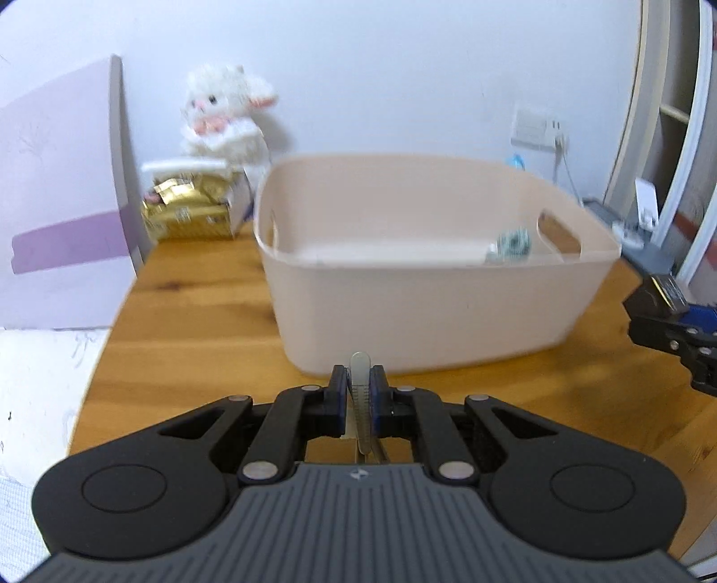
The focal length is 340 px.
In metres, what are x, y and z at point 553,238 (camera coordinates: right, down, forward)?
(0.212, -0.057, 0.317)

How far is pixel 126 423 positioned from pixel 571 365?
39.5 centimetres

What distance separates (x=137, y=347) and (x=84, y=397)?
0.244 feet

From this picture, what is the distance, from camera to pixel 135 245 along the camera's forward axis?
0.54 meters

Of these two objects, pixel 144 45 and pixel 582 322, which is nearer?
pixel 582 322

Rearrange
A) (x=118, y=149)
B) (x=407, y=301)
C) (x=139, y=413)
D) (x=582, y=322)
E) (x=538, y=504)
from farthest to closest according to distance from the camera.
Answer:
(x=118, y=149)
(x=582, y=322)
(x=139, y=413)
(x=407, y=301)
(x=538, y=504)

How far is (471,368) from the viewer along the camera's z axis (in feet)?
0.88

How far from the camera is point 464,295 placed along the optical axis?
7.50 inches

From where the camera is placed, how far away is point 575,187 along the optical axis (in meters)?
0.73

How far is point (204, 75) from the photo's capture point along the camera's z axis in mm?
381

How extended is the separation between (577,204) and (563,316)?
0.12m

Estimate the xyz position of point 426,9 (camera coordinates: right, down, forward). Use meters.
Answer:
(0.122, -0.506, 0.434)

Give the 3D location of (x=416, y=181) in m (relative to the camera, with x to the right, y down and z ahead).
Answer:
(0.063, -0.120, 0.352)

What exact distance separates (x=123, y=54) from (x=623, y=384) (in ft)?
2.87

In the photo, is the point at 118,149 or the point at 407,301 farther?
the point at 118,149

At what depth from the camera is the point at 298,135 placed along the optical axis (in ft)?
1.85

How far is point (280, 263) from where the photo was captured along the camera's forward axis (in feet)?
0.56

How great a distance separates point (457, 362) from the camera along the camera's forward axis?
0.25m

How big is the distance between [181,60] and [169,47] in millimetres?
39

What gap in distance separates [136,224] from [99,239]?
8.8cm

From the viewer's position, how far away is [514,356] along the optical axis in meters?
0.28

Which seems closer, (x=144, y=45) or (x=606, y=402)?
(x=606, y=402)

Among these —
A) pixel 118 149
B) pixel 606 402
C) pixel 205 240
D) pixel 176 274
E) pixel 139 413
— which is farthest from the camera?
pixel 118 149
